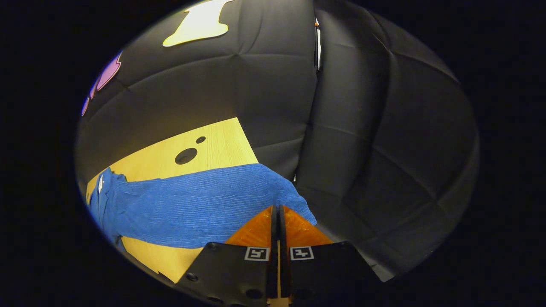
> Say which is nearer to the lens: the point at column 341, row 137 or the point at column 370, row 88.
The point at column 370, row 88.
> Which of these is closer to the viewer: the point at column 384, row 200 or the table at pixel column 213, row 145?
The table at pixel column 213, row 145.
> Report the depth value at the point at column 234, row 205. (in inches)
Approx. 5.9 inches.
